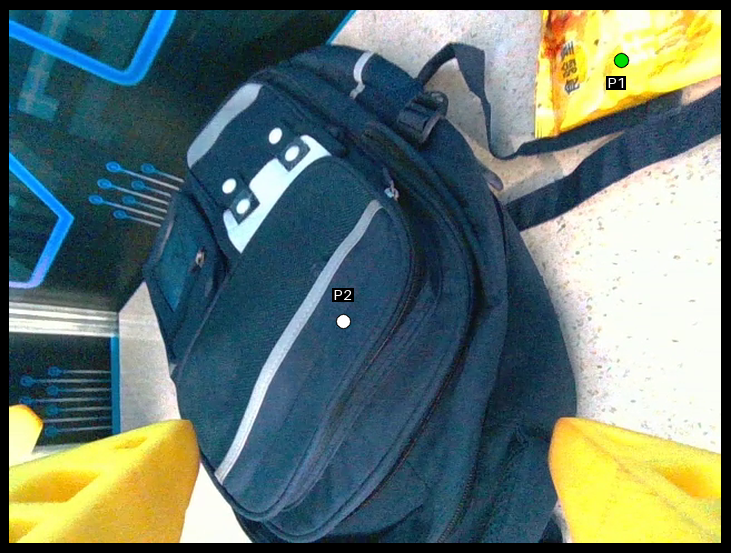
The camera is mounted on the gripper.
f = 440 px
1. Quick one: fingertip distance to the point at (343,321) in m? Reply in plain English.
The gap between the jaw tips and the point at (343,321) is about 0.153 m.
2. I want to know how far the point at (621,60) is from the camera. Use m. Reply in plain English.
The depth at the point at (621,60) is 0.246 m.
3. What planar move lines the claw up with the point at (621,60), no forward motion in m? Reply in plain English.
To aim the arm at the point at (621,60), jog it 0.143 m to the right and 0.077 m up.
